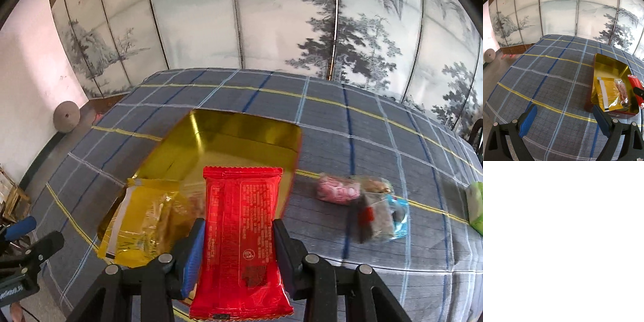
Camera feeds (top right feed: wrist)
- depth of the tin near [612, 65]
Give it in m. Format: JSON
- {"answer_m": 0.297}
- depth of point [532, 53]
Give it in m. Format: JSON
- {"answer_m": 0.378}
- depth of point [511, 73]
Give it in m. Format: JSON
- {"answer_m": 0.285}
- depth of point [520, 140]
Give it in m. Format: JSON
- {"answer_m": 0.040}
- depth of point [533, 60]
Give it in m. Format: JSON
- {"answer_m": 0.337}
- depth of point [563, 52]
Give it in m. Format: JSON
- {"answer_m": 0.372}
